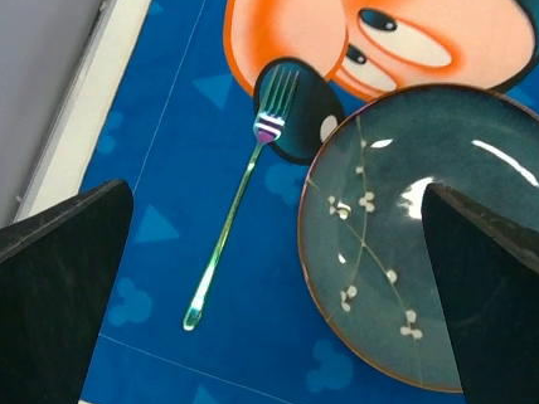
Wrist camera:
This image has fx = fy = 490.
How far off is the thin iridescent metal fork at [234, 208] from the hand's fingertips? Tell me briefly.
Answer: About 23.7cm from the thin iridescent metal fork at [234, 208].
